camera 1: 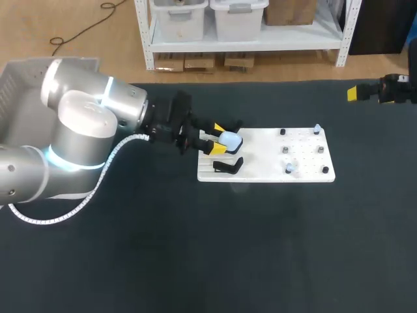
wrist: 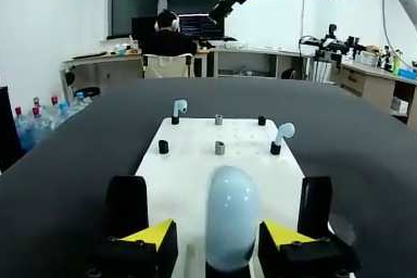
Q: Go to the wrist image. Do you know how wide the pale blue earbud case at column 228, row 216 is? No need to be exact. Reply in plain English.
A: It measures about 2 cm.
